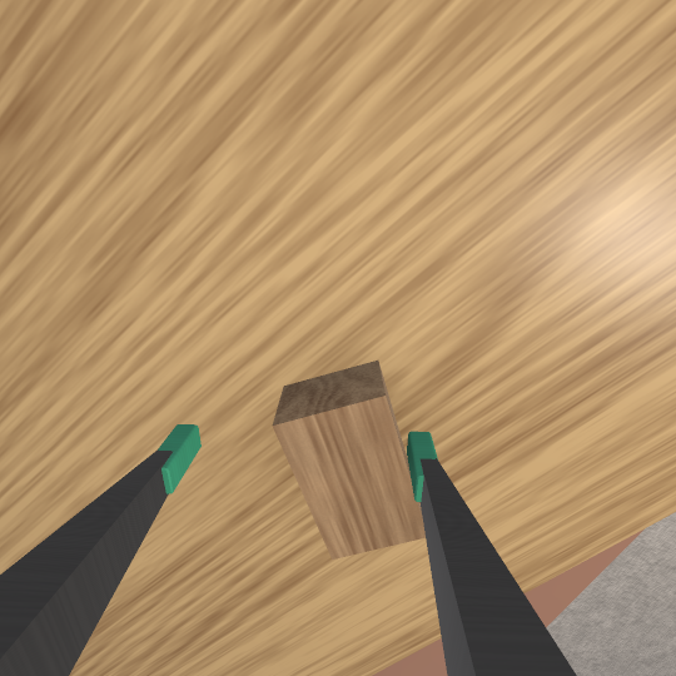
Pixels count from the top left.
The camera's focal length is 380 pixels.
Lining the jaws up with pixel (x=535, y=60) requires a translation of 7.6 centimetres right and 13.1 centimetres up.
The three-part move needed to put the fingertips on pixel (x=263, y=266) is 1.2 centimetres left, 6.9 centimetres up and 0.9 centimetres forward.
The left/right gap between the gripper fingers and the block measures 1.9 centimetres right.
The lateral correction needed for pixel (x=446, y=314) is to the right.
